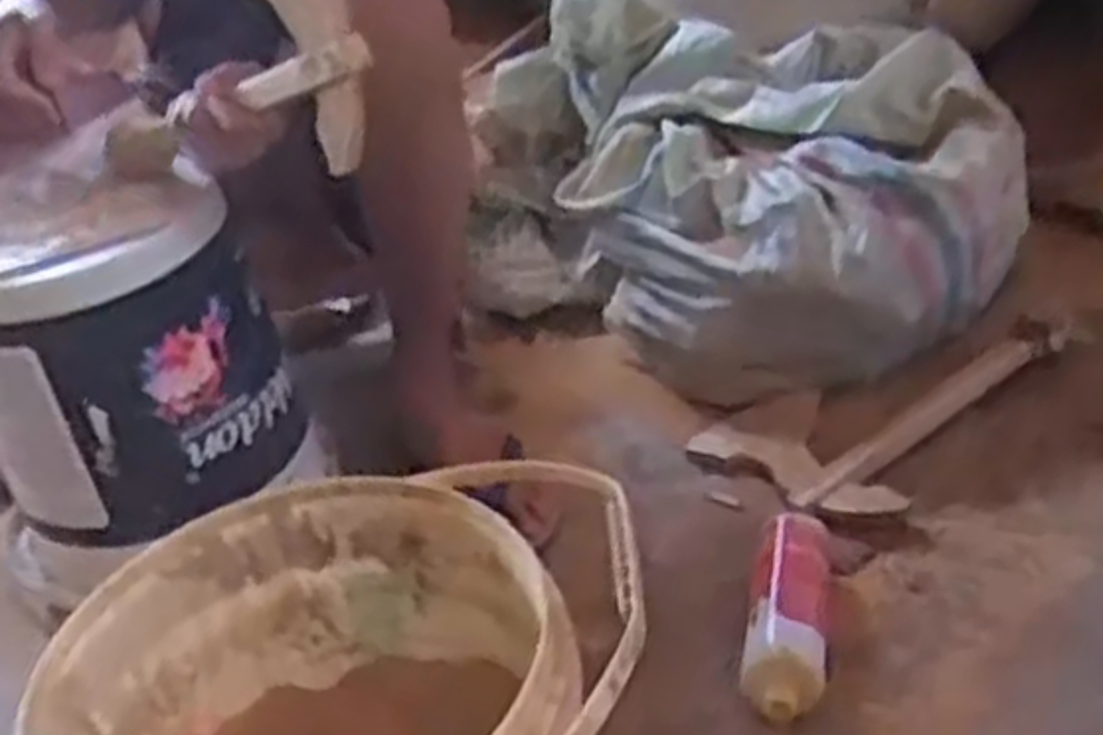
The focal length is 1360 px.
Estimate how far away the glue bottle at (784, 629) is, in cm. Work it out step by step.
Opposite edges: (805, 514), (776, 722)
Physical size ≈ 17.5 cm
Size in the image = sqrt((805 - 776)^2 + (722 - 514)^2) = 210 px
Distance = focal length * physical size / size in the image = 1360 * 17.5 / 210 = 113.3 cm
